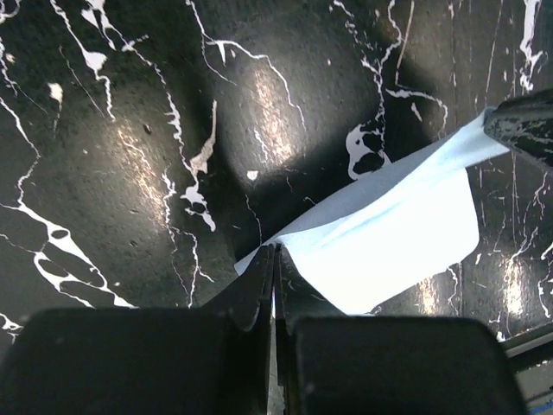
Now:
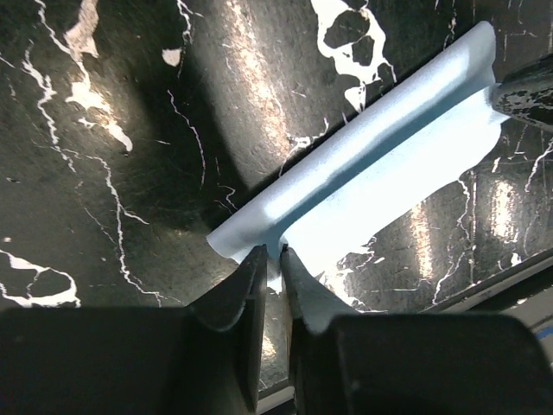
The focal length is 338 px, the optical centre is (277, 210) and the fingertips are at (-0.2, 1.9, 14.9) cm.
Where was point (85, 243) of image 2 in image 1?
[168, 292]
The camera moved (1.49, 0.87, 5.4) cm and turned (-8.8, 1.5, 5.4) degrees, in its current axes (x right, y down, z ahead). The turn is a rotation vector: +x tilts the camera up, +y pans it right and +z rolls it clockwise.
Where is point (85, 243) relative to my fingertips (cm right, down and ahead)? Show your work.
In image 1: (168, 292)
Lens distortion: small
Without the rotation = (168, 292) rotated by (8.8, -1.5, -5.4) degrees = (167, 249)
Shift in x = 167 - 85 = 82 px
Pixels from centre = 167 - 277 = -110 px
Depth = (focal length * move right - pixels from centre * move ahead) / shift = (338 * 1.49 - (-110) * 5.4) / 82 = (503.62 - (-594)) / 82 = 1097.62 / 82 = 13.4 cm
Right of the camera = (x - centre x) * depth / focal length = (85 - 277) * 13.4 / 338 = -7.6 cm
Down from the camera = (y - centre y) * depth / focal length = (243 - 210) * 13.4 / 338 = 1.3 cm
Offset = (right, down, depth) - fingertips = (-7.6, 1.3, 13.4) - (-0.2, 1.9, 14.9) = (-7.4, -0.6, -1.5) cm
Between the fingers? no
